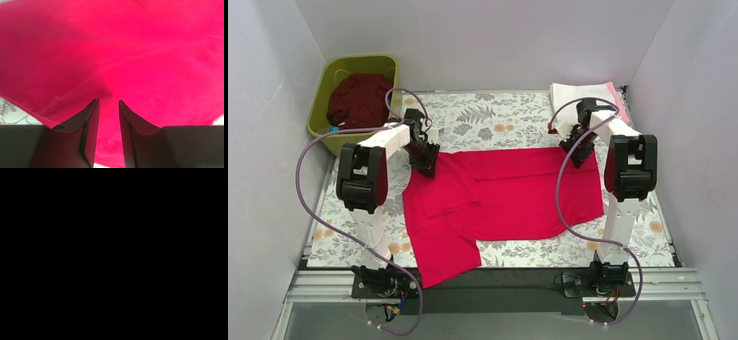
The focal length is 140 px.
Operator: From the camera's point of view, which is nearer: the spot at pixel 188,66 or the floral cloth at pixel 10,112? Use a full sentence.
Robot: Out of the spot at pixel 188,66 and the floral cloth at pixel 10,112, closest to the camera is the floral cloth at pixel 10,112.
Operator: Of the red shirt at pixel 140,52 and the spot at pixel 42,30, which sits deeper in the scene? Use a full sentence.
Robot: Between the spot at pixel 42,30 and the red shirt at pixel 140,52, the one that lies farther from the camera is the red shirt at pixel 140,52.
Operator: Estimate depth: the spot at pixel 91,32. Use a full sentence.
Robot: The spot at pixel 91,32 has a depth from the camera of 12.4 cm.
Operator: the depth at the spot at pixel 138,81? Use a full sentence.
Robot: Looking through the camera, the spot at pixel 138,81 is about 17.3 cm away.
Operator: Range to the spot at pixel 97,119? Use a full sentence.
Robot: The picture puts the spot at pixel 97,119 at a depth of 13.1 cm.
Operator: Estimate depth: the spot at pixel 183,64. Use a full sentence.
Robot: The camera's distance to the spot at pixel 183,64 comes out to 17.7 cm.
